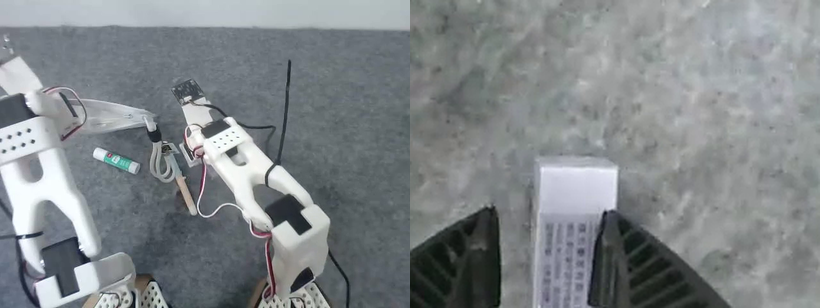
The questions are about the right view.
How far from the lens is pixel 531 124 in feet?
0.437

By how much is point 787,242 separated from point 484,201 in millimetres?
64

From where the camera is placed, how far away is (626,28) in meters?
0.130

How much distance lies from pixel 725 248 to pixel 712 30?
45mm

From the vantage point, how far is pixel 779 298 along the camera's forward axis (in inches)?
5.61

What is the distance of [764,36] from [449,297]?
3.09 inches

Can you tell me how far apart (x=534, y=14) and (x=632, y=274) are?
0.055 m

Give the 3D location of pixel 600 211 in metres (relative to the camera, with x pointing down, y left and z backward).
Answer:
(0.011, 0.003, -0.131)

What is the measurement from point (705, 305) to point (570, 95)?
0.051 meters

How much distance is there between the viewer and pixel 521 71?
0.131 metres

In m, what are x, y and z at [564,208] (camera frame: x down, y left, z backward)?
(0.011, 0.010, -0.129)

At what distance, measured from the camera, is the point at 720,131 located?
0.444ft

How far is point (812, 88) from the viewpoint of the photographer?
13.5cm

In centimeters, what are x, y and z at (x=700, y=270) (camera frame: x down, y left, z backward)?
(2.4, -1.8, -14.0)

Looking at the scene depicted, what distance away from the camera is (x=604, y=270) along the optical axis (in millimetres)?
117

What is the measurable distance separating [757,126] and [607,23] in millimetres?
37

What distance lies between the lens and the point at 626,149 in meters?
0.135

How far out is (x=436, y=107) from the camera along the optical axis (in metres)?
0.132
